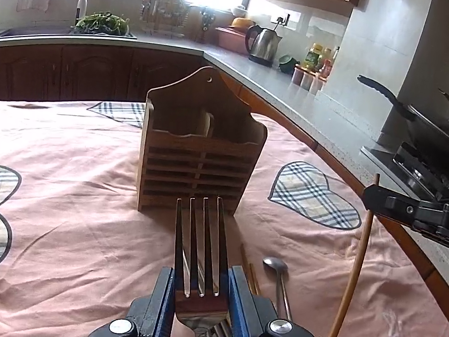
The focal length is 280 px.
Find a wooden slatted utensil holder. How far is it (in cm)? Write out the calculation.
Position in the image: (201, 159)
Edge pixels: (199, 198), (207, 67)
Size in pixels = √((207 - 199)² + (198 - 67)²) = 131 px
Actual size ≈ 17.0 cm
Depth = focal length × actual size / size in pixels = 280 × 17.0 / 131 = 36.3 cm
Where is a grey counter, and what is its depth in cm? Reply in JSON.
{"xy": [40, 43], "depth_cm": 99.1}
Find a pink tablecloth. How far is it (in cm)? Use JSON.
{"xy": [40, 223], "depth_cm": 29.2}
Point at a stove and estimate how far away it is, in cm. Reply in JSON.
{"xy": [419, 171], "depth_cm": 61.4}
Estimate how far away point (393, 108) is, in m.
0.73
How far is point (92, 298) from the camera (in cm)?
24.3
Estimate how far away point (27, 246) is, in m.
0.26
